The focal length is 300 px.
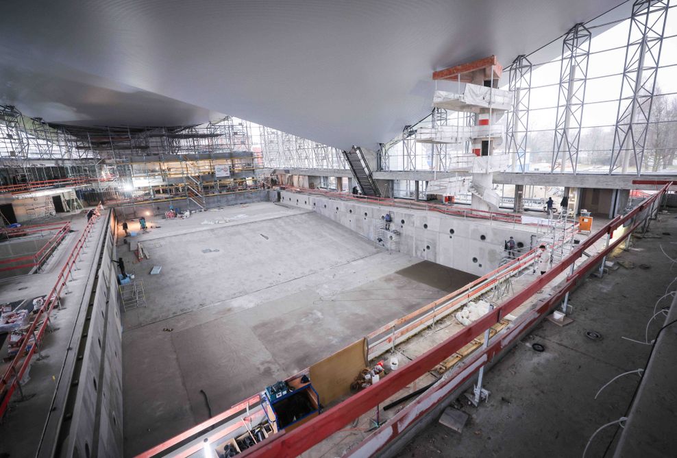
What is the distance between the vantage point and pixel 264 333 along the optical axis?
1025 centimetres

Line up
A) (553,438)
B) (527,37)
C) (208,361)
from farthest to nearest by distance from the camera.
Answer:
(527,37), (208,361), (553,438)

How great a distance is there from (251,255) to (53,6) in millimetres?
12002

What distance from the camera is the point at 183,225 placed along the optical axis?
21.5 m

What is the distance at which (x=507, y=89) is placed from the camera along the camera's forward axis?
62.9 feet

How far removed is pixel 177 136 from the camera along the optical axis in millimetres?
37500

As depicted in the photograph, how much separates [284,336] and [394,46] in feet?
37.0

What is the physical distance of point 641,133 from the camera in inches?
518

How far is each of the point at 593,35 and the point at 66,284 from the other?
22.7 metres

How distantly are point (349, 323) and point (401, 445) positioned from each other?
871 centimetres

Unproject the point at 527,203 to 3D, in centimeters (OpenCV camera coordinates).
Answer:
(1293, -171, 2059)

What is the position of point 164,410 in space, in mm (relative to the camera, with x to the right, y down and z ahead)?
(-4102, 4264, 7102)

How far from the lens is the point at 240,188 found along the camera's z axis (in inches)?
1298

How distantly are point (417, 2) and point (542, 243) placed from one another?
30.4 feet

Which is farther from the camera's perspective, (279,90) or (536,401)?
(279,90)

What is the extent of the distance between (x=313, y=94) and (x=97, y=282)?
12.1 meters

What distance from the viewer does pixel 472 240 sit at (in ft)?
47.8

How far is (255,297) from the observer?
1295 centimetres

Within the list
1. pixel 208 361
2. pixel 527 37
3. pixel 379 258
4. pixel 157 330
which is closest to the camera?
pixel 208 361

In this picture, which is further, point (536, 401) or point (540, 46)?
point (540, 46)

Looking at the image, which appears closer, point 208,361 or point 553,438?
point 553,438

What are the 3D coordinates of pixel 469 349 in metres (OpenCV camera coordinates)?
(2.76, 2.53, 6.35)

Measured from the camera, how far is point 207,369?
8.55 meters
